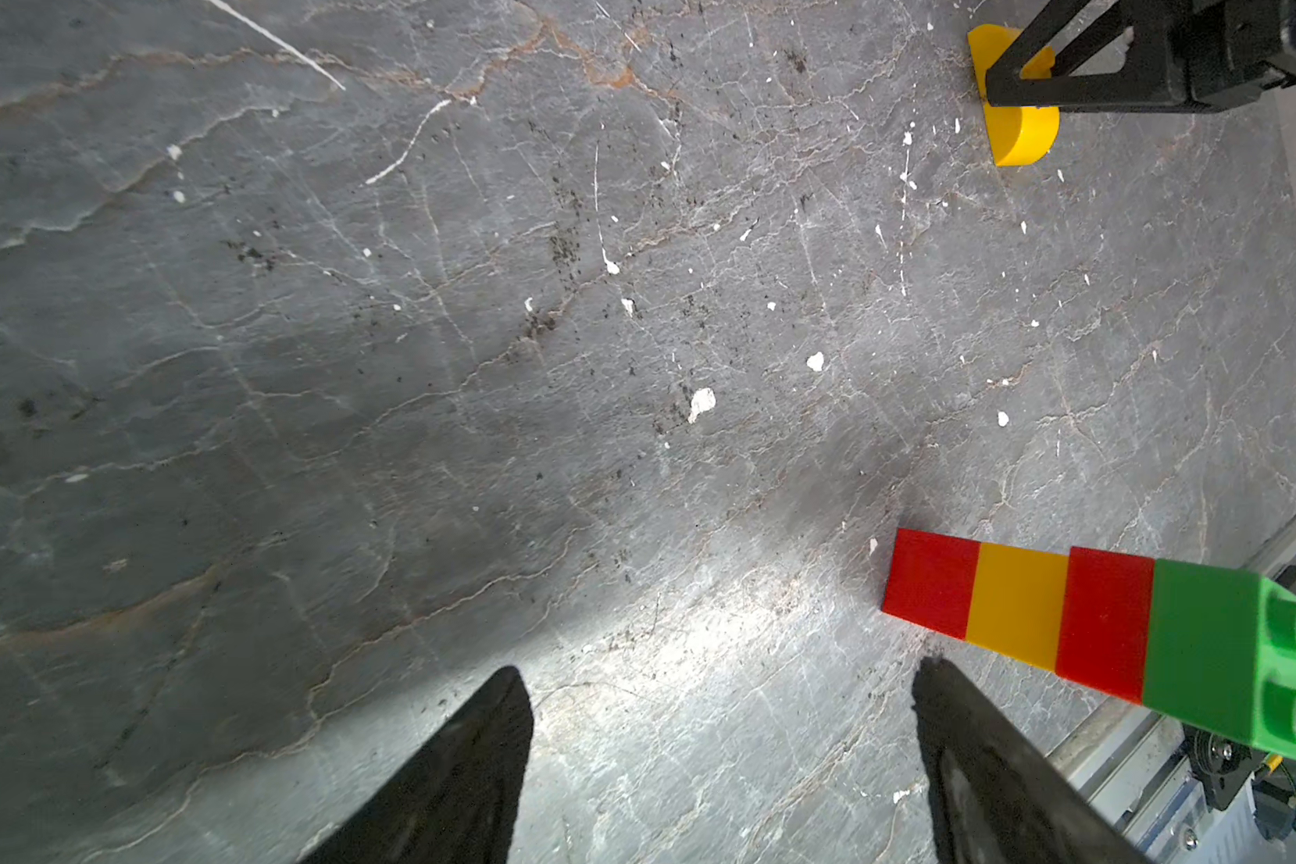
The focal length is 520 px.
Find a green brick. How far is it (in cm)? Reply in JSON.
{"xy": [1255, 668], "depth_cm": 10.4}
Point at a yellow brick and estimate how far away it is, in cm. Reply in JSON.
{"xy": [1021, 576], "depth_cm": 16.2}
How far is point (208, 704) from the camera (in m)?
0.115
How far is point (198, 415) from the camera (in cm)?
11.8
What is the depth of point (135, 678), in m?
0.110
